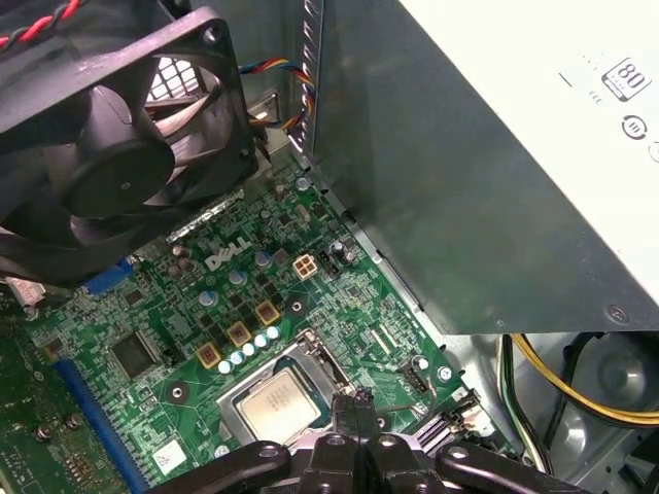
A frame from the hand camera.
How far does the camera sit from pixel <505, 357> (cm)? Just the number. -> 21.5
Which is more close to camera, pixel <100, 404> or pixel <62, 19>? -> pixel <62, 19>
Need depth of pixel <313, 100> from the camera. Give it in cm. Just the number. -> 18.1
